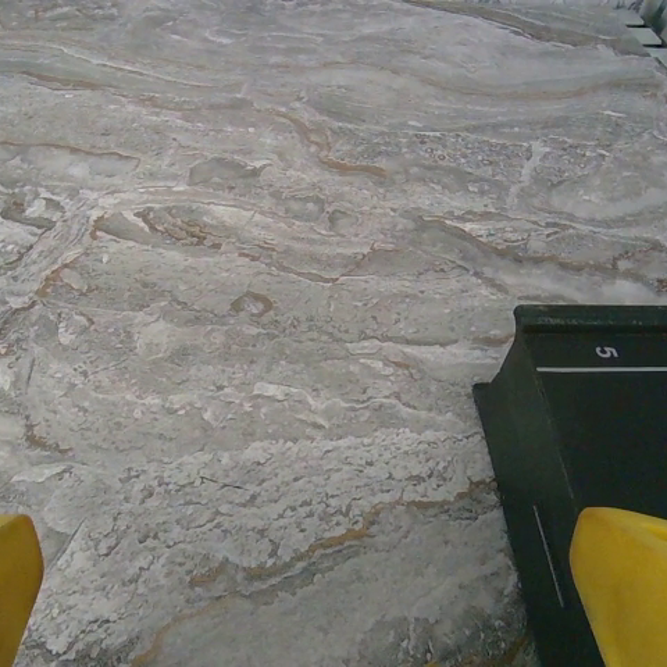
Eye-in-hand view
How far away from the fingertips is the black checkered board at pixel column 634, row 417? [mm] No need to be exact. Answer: 87 millimeters
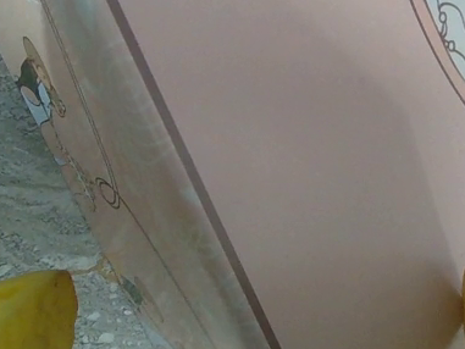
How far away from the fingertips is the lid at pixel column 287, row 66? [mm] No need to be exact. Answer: 45 millimeters
